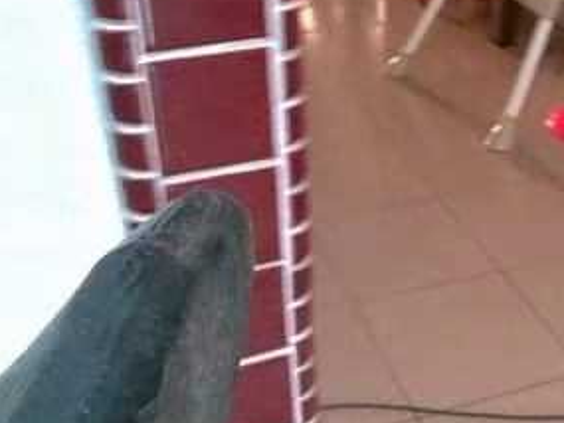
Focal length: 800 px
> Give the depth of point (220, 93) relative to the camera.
about 0.313 m
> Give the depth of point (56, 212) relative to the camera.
about 0.346 m
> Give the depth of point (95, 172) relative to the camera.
about 0.342 m
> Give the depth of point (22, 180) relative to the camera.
about 0.336 m
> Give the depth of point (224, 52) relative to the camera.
about 0.305 m
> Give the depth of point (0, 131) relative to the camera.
about 0.323 m
